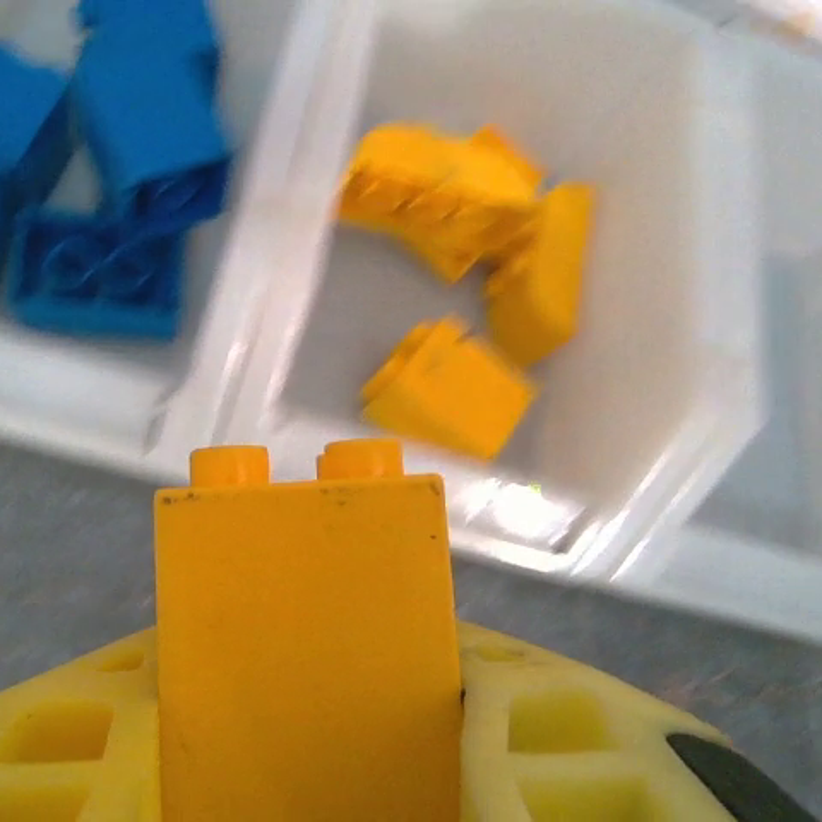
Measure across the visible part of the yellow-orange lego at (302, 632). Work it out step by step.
Physical size ≈ 3.1 cm
Edge pixels: (159, 635), (455, 630)
Apparent size = sqrt((455 - 159)^2 + (635 - 630)^2) = 296 px
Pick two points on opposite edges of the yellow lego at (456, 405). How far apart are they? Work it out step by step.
Physical size ≈ 4.3 cm
Edge pixels: (394, 354), (503, 445)
Apparent size = sqrt((503 - 394)^2 + (445 - 354)^2) = 142 px
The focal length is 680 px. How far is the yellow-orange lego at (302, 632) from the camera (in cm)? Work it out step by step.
Depth = focal length * physical size / apparent size = 680 * 3.1 / 296 = 7.1 cm
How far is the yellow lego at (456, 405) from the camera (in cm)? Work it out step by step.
Depth = focal length * physical size / apparent size = 680 * 4.3 / 142 = 20.6 cm
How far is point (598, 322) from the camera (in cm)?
21.9
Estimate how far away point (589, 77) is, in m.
0.23
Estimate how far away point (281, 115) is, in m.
0.16
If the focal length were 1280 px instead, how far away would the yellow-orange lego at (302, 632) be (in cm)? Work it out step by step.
Depth = focal length * physical size / apparent size = 1280 * 3.1 / 296 = 13.4 cm
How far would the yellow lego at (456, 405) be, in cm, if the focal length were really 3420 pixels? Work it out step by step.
Depth = focal length * physical size / apparent size = 3420 * 4.3 / 142 = 103.6 cm
